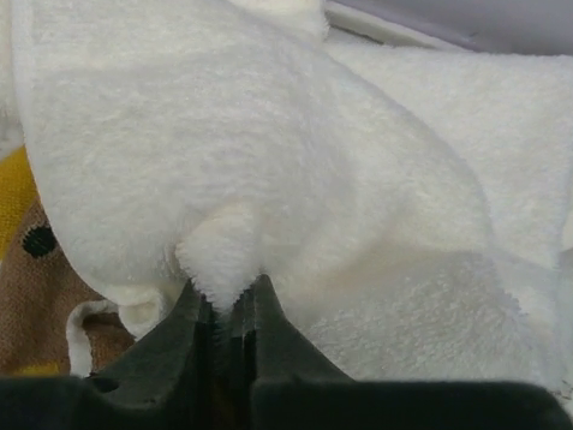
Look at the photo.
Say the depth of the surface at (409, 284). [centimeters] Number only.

15.4

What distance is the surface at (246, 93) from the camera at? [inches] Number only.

6.1

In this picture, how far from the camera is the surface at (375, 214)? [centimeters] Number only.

16.9

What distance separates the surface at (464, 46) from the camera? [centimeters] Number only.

24.6

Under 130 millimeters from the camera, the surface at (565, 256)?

nope

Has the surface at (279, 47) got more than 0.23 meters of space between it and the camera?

nope

